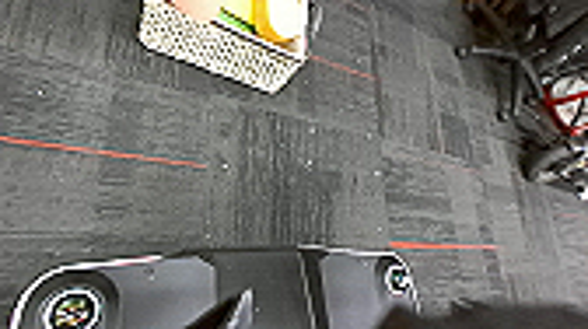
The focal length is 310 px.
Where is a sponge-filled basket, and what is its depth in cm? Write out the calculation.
Position in the image: (225, 50)
Edges: (142, 26), (297, 69)
Span in pixels = sqrt((297 - 142)^2 + (69 - 26)^2) = 161 px
Real span: about 38.3 cm
Depth = focal length * real span / span in pixels = 310 * 38.3 / 161 = 73.7 cm
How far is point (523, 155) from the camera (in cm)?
168.6
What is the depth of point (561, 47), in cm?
123.6
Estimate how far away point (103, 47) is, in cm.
73.5
